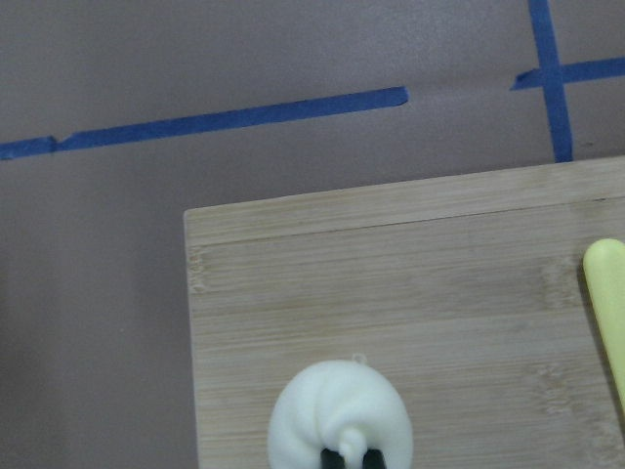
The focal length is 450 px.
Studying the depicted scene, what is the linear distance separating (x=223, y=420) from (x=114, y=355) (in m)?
0.070

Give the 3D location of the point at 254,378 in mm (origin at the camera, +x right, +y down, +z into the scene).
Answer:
(-28, 68, 211)

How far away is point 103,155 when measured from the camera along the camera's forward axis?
24.8 centimetres

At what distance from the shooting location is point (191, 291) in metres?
0.219

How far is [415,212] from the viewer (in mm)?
213

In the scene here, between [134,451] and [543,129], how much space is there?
261 millimetres

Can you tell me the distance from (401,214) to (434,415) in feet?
0.300

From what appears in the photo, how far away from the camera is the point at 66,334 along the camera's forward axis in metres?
0.238

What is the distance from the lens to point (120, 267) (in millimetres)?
239

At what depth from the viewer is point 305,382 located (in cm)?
17.5

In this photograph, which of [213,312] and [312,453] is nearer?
[312,453]

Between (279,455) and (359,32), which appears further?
(359,32)

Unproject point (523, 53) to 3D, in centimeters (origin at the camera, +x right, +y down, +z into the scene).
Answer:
(10.7, -9.2, 23.0)

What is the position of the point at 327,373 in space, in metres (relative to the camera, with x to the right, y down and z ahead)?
(0.005, 0.054, 0.175)

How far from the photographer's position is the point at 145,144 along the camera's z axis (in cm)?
24.7

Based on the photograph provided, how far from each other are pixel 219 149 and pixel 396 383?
5.83 inches

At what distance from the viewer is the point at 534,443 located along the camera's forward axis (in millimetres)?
193

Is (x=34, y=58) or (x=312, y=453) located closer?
(x=312, y=453)

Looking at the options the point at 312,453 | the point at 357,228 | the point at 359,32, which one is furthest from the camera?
the point at 359,32

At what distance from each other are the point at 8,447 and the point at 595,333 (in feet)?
0.961

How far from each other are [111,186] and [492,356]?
210 millimetres

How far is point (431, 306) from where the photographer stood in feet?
0.676

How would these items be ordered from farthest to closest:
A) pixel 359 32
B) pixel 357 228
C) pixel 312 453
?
pixel 359 32
pixel 357 228
pixel 312 453
